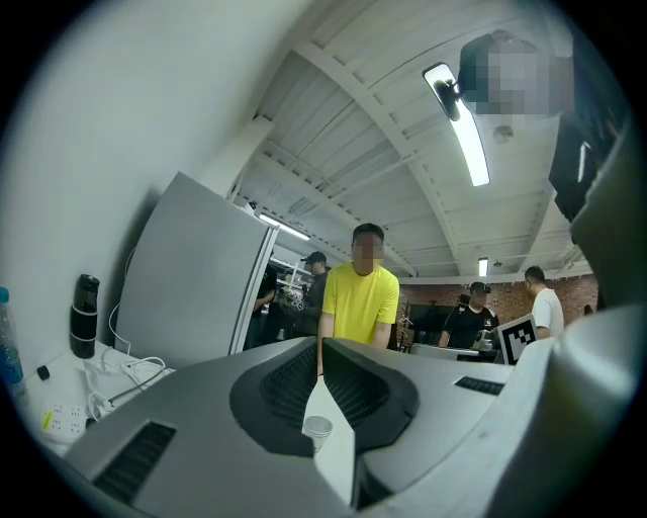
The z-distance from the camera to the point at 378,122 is 104.8 centimeters.
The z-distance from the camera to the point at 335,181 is 214.4 centimeters.
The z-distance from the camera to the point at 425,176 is 146.1 centimeters.
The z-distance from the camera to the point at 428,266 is 376.5 centimeters.
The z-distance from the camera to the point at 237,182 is 139.4 centimeters.
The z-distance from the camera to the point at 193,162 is 68.0 centimeters.
